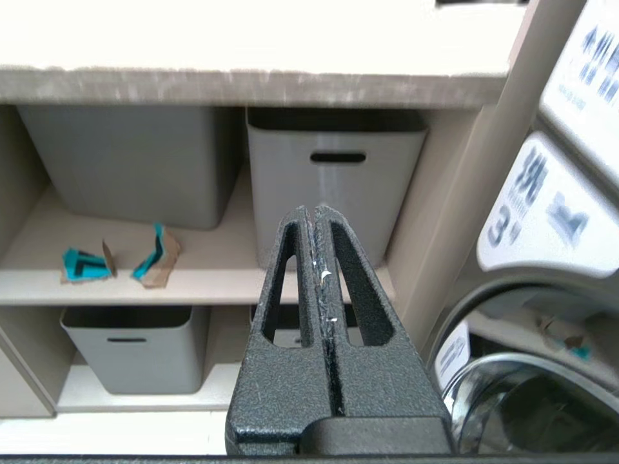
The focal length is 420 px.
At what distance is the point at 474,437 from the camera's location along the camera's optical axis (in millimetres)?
521

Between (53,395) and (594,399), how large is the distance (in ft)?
3.40

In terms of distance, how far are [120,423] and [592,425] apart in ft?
3.20

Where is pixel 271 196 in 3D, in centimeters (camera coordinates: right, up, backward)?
(-6.0, 5.5, -63.5)

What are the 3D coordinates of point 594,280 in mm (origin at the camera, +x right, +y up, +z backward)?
(205, -35, -314)

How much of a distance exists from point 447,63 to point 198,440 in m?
0.94

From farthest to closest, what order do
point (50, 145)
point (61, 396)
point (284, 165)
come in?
point (61, 396), point (50, 145), point (284, 165)

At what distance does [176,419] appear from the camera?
0.99 meters

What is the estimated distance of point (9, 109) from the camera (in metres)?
0.74

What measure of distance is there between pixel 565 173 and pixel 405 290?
0.39m

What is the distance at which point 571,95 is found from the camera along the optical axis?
33.4 cm

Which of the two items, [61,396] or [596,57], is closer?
[596,57]

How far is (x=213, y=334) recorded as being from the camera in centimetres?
112.3

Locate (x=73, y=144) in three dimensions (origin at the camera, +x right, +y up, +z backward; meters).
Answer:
(-0.413, 0.154, -0.694)

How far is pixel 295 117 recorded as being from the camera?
2.044 ft

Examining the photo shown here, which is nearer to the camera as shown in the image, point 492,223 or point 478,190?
point 492,223

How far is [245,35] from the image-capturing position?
46.9cm

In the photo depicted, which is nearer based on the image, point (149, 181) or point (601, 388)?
point (601, 388)

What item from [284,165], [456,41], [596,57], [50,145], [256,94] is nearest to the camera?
[596,57]

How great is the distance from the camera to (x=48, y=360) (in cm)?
89.5

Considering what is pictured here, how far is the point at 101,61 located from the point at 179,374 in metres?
0.73

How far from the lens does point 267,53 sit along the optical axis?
1.418 feet

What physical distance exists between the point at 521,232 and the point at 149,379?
2.773ft
